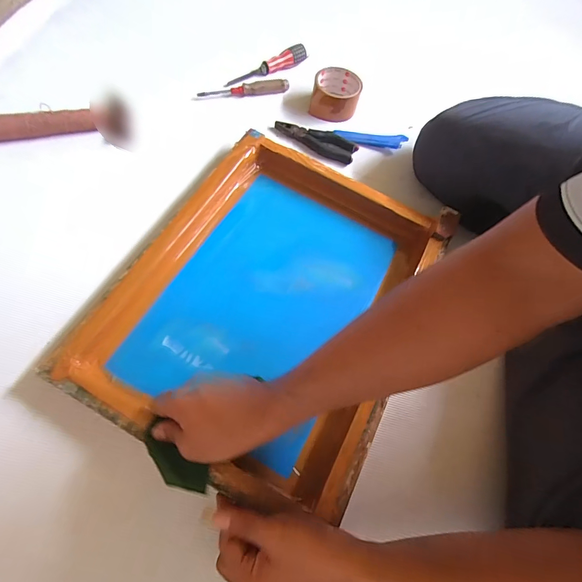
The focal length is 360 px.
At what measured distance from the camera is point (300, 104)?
0.66m

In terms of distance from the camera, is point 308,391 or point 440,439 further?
point 440,439

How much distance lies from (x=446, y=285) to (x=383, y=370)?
84mm

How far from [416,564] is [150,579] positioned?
0.26 m

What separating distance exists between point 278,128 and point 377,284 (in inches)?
12.69

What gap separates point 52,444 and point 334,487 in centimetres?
30.5

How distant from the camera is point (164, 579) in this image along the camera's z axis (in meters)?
0.36

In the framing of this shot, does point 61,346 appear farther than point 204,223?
No

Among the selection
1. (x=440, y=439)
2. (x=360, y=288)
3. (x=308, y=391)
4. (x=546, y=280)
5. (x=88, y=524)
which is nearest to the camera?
(x=546, y=280)

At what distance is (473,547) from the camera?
293 mm

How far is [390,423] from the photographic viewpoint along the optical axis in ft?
1.45

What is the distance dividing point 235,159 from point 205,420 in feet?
1.21

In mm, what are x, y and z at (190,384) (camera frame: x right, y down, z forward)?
(-100, 94, 359)

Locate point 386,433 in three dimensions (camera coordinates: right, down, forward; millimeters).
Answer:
(116, 173, 437)

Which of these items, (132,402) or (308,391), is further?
(132,402)

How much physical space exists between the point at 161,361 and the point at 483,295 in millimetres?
352

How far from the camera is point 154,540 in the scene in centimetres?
37.3

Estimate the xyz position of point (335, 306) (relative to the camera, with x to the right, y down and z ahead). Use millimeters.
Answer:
(61, 22, 492)

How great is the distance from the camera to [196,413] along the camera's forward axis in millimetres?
331

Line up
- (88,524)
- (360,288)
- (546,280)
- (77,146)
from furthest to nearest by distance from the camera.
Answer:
(77,146) > (360,288) > (88,524) > (546,280)

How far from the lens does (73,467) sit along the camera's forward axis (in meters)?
0.38

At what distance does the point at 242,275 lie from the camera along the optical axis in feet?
1.64

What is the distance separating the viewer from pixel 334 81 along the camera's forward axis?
64.9 centimetres
